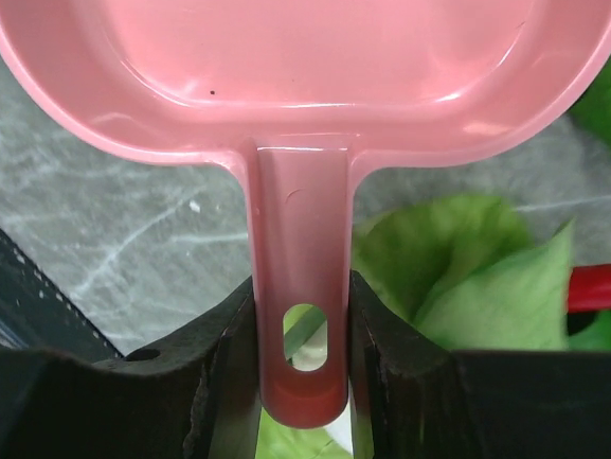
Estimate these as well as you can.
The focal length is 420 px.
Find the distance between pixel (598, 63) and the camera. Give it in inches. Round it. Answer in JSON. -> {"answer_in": 3}
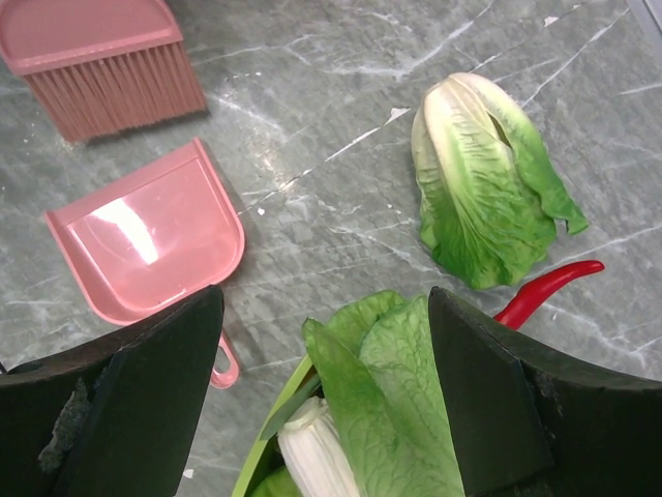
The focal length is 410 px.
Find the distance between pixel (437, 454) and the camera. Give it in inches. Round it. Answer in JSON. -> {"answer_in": 9}
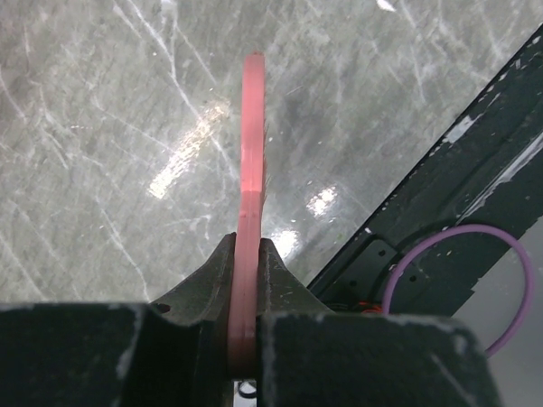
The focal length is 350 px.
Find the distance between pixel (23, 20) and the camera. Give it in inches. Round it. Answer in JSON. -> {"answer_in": 12}
